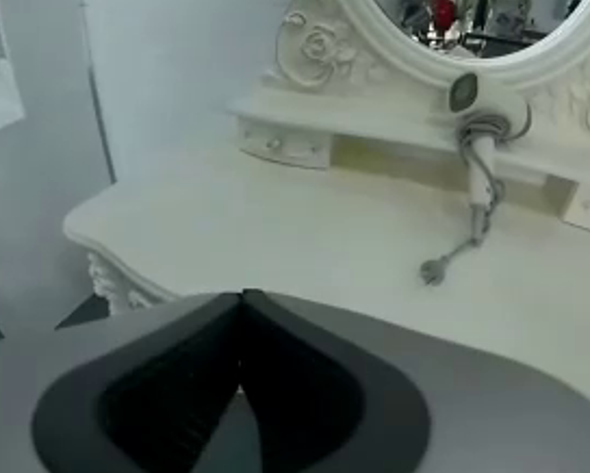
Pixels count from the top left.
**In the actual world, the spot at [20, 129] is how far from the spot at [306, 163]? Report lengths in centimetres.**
79.3 centimetres.

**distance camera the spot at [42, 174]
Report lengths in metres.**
0.799 metres.

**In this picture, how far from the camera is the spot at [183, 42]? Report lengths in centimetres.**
64.2 centimetres.

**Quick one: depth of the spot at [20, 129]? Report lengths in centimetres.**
67.6 centimetres.

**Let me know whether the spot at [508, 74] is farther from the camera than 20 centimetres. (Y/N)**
Y.

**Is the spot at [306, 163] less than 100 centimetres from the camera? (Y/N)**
Y.

